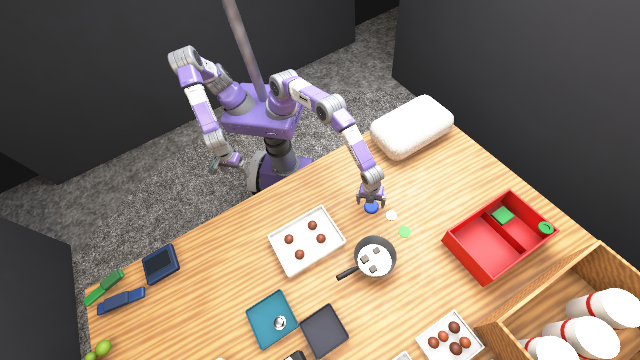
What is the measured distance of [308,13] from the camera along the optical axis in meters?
2.69

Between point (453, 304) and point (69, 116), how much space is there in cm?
288.6

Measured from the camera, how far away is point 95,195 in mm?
2494

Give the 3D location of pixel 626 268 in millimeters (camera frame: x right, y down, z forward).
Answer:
(942, 272, 889)

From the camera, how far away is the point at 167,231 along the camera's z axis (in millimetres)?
2222

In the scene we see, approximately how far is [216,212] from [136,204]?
72.2cm

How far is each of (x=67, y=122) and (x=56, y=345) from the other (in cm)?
160.2

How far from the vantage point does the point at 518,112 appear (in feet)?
6.00

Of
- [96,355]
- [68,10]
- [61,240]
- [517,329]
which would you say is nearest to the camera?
[517,329]

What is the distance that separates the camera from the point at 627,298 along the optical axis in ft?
2.80

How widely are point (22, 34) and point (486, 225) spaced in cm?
283.2

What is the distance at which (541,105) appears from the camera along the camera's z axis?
5.508ft

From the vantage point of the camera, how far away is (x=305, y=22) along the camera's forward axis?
8.966 feet

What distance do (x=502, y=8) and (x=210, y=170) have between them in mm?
1762

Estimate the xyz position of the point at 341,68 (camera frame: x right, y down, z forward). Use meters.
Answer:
(0.223, -1.155, 2.998)

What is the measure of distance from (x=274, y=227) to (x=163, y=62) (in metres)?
1.87

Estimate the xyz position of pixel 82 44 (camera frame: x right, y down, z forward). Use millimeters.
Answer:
(-1632, -931, 1989)

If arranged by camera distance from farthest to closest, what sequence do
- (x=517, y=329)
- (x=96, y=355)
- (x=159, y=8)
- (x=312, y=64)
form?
(x=312, y=64), (x=159, y=8), (x=96, y=355), (x=517, y=329)

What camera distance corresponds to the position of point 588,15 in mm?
1290

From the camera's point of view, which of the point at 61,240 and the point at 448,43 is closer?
the point at 448,43

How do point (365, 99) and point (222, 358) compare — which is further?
point (365, 99)

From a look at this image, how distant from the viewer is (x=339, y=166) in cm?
145.5

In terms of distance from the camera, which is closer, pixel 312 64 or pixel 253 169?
pixel 253 169
